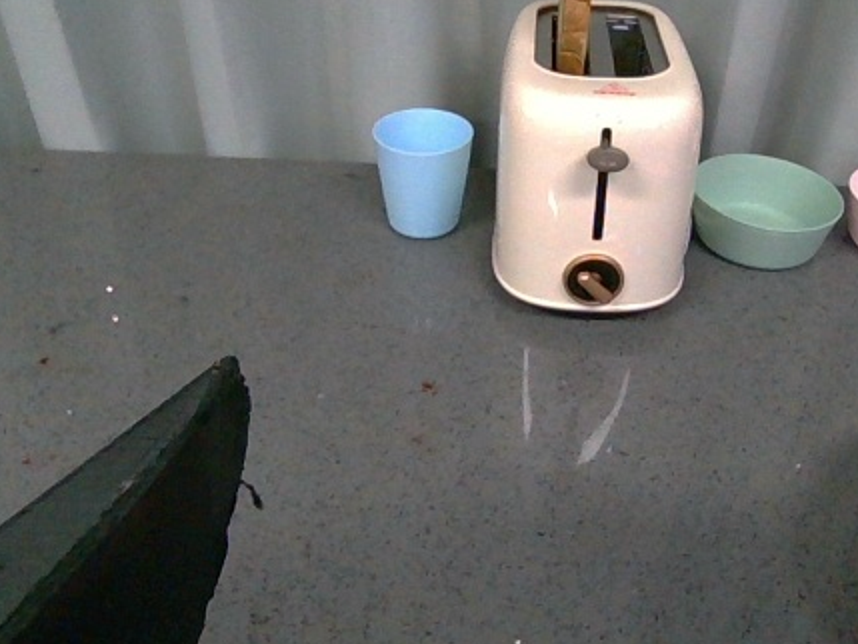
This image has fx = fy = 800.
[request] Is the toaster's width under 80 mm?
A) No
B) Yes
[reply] A
